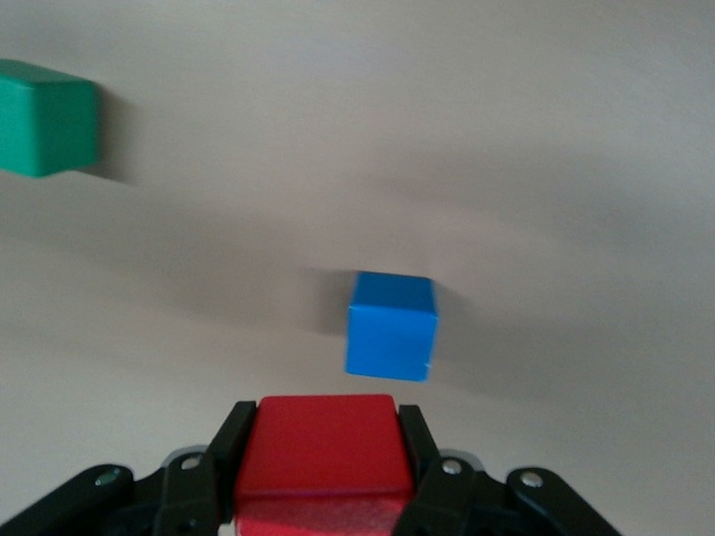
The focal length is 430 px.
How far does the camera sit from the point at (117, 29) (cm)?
24
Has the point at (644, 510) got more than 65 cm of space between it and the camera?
no
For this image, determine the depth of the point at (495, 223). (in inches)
10
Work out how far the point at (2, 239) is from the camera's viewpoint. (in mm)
299
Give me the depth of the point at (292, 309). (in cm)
30
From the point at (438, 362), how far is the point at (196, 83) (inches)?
9
